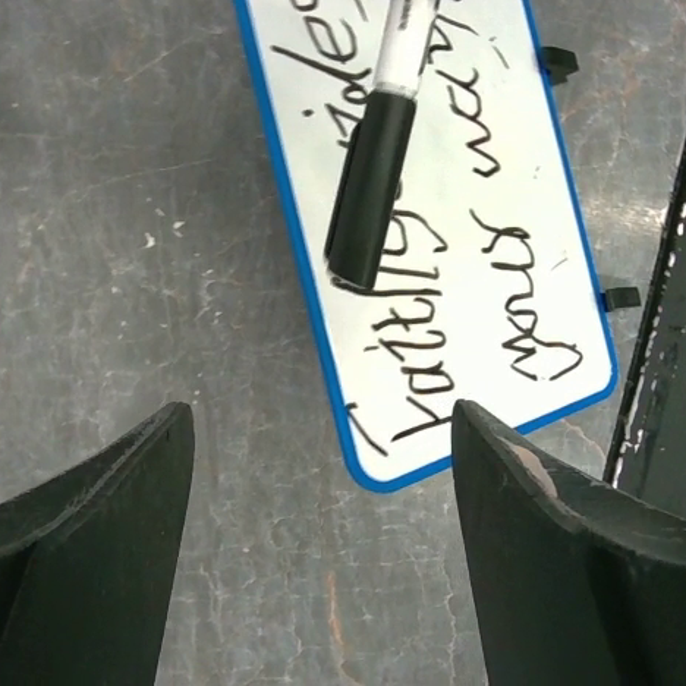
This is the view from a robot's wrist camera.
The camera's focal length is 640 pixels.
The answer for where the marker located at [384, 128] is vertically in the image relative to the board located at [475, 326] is up.
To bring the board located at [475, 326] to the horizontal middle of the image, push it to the left.
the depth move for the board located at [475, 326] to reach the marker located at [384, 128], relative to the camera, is closer
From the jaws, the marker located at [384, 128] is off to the right as seen in the photo.
